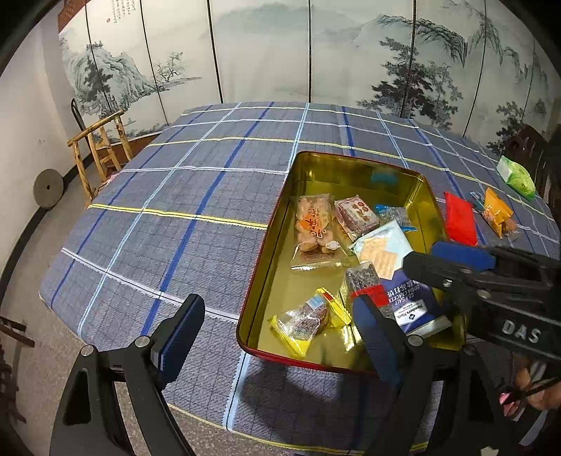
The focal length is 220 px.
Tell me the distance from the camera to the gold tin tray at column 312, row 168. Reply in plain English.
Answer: About 27.5 centimeters from the camera.
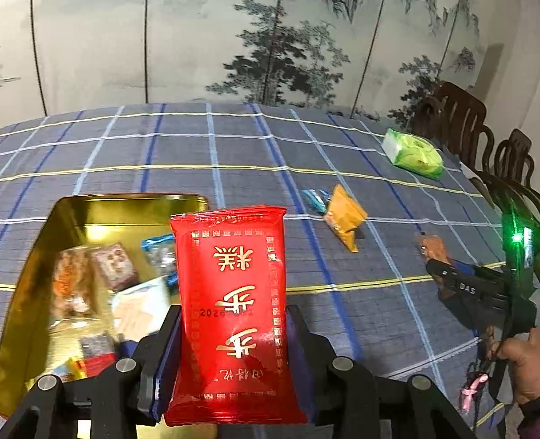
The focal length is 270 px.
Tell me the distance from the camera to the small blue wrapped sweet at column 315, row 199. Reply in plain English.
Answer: About 36.0 centimeters from the camera.
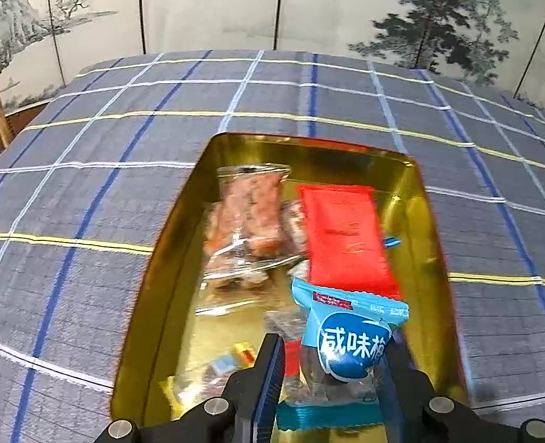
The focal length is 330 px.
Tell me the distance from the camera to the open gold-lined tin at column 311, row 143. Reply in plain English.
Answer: About 27.0 centimeters from the camera.
